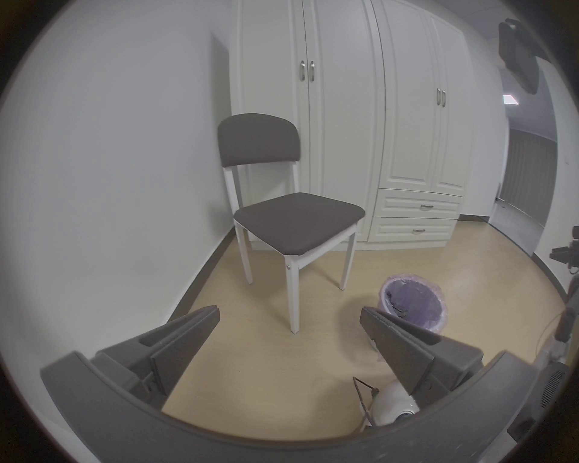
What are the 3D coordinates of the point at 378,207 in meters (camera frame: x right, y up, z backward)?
(0.543, 0.148, -0.865)

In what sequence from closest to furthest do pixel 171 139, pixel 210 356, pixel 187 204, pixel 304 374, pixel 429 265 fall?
pixel 304 374 < pixel 210 356 < pixel 171 139 < pixel 187 204 < pixel 429 265

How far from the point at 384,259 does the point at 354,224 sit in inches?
23.02

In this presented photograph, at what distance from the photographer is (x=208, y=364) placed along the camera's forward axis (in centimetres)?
43.8

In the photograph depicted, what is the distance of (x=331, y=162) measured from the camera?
76.8 centimetres

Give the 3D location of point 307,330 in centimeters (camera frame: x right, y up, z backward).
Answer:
(8.0, -41.0, -58.1)

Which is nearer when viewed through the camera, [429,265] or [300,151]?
[300,151]

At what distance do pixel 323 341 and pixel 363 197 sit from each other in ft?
2.522

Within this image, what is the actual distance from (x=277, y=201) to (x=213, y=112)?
0.821 m

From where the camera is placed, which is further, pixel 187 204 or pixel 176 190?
pixel 187 204

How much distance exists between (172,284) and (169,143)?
2.038ft

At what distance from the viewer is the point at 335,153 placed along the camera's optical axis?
2.437ft

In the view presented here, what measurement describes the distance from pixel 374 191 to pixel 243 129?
2.471 ft

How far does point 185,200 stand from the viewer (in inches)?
26.41

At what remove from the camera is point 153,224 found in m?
0.487

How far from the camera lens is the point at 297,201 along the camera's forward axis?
0.635m

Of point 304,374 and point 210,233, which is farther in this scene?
point 210,233

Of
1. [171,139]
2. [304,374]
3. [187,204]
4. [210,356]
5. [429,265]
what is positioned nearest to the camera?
[304,374]

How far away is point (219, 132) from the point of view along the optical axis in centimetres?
47.3

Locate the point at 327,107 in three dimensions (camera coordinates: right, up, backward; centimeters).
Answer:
(18.9, 61.1, -63.0)

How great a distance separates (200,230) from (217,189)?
331 millimetres

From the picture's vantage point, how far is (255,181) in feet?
2.759

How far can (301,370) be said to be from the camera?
0.434 metres
